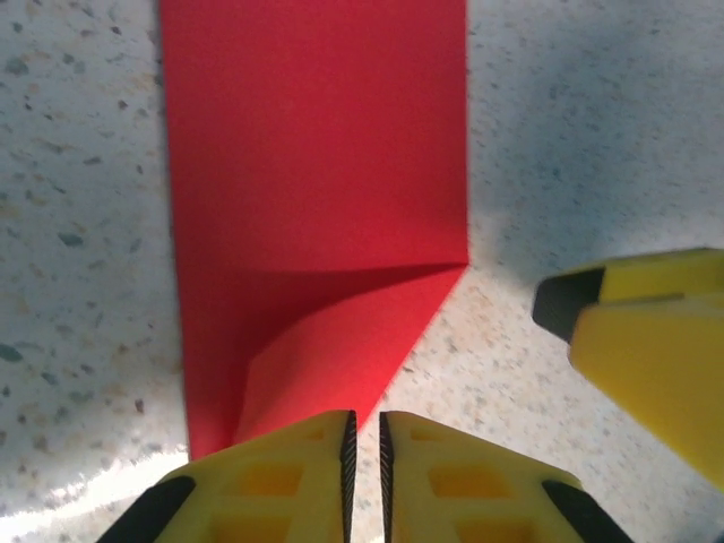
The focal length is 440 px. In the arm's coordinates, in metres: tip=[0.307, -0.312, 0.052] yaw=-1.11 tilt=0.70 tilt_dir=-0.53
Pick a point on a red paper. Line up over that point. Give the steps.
Red paper: pixel (318, 112)
Where the gripper would land: (287, 377)
Gap right in the image ≈ 0.010 m
Gap up in the image ≈ 0.074 m
Image right, in the arm's axes = (cos(yaw), sin(yaw)) = (cos(-1.11), sin(-1.11)) = (0.445, -0.896)
Image up, in the arm's axes = (-sin(yaw), cos(yaw)) = (0.896, 0.445)
Move = gap right · image right + gap up · image up = 0.010 · (0.445, -0.896) + 0.074 · (0.896, 0.445) = (0.071, 0.024) m
Goal = tip + move = (0.307, -0.312) + (0.071, 0.024) = (0.378, -0.288) m
Distance to move = √(0.071² + 0.024²) = 0.075 m
Already lined up (within 0.02 m)? 0.075 ≥ 0.02, so no
